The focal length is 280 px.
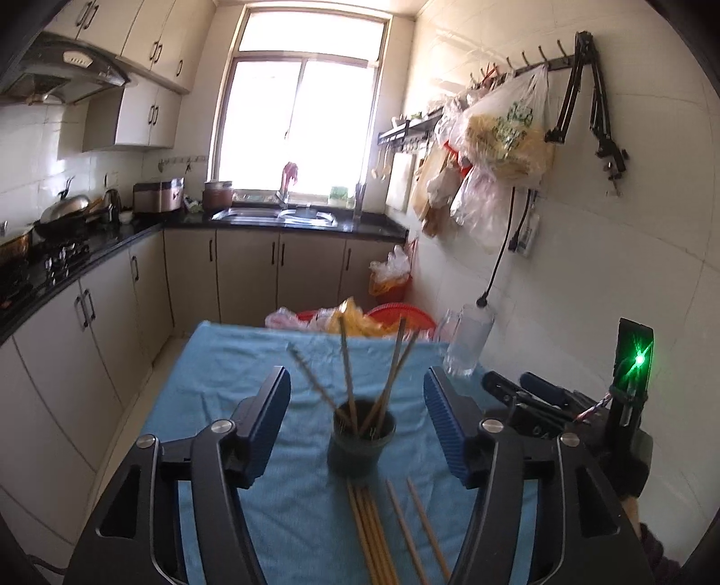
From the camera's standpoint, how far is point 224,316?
159.4cm

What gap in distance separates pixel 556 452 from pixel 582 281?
1.912ft

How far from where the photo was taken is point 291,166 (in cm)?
159.4

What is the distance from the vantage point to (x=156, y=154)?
4.827 ft

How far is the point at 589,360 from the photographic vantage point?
0.421m

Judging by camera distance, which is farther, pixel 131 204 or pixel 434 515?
pixel 131 204

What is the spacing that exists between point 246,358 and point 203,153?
181.8cm

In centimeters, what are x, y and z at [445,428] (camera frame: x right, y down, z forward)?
(3.4, 4.9, 9.4)

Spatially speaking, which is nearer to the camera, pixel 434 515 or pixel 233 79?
pixel 434 515

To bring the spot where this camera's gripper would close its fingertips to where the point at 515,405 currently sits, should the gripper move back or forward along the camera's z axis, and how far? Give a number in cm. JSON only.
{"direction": "forward", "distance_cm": 4.0}

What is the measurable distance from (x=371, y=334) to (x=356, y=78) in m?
1.894

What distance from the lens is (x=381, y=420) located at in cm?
34.4

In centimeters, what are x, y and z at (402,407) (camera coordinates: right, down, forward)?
(8.3, 20.3, 49.0)

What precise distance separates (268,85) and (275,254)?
54.17 inches

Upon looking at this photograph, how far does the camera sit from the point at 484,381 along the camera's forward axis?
224 mm

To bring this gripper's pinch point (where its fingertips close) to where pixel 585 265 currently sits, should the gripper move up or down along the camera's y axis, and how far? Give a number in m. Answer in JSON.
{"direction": "up", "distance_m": 0.109}

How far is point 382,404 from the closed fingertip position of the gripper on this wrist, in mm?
245

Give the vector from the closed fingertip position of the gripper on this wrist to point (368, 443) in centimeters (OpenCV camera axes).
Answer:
(1.3, 13.7, 16.9)

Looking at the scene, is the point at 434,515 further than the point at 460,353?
No

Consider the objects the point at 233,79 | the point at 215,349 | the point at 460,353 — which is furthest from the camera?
the point at 233,79

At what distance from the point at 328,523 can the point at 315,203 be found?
6.447 ft

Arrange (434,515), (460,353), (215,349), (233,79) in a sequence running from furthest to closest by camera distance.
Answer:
(233,79) → (460,353) → (215,349) → (434,515)

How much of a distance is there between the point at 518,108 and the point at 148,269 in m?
1.691

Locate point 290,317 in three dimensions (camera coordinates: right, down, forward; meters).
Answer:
(-0.254, 0.066, 1.015)

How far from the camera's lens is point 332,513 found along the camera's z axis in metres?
0.283

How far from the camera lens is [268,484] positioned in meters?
0.303

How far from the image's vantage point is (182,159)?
1.557m
